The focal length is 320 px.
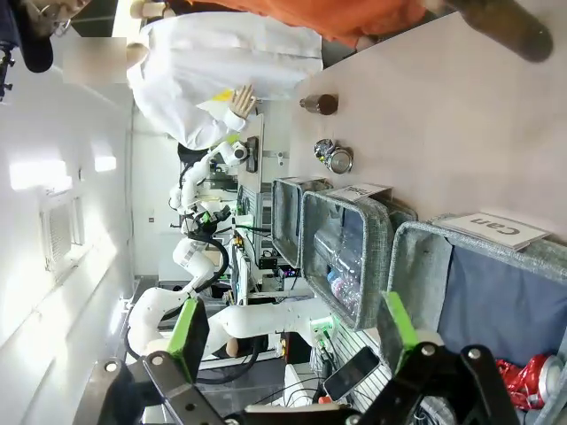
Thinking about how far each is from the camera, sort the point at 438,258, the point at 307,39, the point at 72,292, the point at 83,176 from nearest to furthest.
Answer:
the point at 438,258
the point at 307,39
the point at 72,292
the point at 83,176

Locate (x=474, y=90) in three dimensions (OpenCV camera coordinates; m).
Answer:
(0.256, -0.172, 0.355)

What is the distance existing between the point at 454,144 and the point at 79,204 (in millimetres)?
3489

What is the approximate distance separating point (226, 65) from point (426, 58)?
76.8 cm

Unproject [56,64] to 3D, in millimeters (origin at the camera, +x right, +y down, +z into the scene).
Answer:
(-2077, -1407, 2155)

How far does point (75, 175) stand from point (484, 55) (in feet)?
11.65

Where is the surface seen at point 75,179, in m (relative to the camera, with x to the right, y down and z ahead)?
(-2.190, -0.411, 2.872)

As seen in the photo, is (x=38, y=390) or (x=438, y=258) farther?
(x=38, y=390)

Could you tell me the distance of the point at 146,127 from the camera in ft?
16.20

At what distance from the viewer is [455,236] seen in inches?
12.20

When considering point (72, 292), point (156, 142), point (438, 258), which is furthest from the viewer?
point (156, 142)

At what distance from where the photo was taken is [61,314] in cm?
232.3

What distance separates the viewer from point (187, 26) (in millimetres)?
962

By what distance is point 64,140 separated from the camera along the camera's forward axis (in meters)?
2.57

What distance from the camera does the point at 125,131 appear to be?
4.78m

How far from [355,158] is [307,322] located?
2.056 feet

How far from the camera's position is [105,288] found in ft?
11.91

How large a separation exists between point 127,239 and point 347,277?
16.664ft

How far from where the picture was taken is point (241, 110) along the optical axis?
110.1 cm

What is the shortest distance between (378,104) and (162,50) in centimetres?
81.4

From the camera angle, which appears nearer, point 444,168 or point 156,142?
point 444,168

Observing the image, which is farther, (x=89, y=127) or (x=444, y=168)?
(x=89, y=127)

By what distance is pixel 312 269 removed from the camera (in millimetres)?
776
